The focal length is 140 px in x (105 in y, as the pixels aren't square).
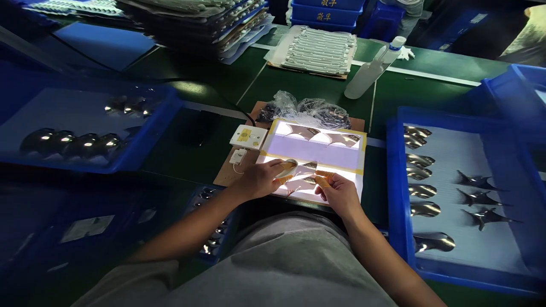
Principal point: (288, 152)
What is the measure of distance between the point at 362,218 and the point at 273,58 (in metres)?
0.830

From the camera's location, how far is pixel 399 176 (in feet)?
1.168

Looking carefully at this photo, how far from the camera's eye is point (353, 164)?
389 millimetres

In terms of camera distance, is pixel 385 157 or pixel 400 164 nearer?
pixel 400 164

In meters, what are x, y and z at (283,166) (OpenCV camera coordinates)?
(-0.010, 0.040, 0.296)

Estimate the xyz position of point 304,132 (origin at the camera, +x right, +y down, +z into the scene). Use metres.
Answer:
(0.051, -0.077, 0.405)

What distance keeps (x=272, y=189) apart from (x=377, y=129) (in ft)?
1.527

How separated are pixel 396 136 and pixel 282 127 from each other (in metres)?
0.344

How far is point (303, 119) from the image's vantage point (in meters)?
0.401

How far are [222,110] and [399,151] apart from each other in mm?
571

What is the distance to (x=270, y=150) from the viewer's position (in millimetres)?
414

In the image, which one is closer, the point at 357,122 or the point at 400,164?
the point at 400,164

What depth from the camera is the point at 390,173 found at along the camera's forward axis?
40.0 centimetres

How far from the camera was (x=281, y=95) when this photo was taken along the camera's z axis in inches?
16.11

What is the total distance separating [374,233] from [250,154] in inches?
14.66

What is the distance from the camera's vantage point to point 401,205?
0.329 meters

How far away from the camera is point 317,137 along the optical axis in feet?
1.351

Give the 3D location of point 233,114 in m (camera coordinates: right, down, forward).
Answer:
(-0.186, -0.168, 0.463)

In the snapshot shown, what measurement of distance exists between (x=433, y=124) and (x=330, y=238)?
1.973 feet

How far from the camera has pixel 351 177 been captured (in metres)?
0.371
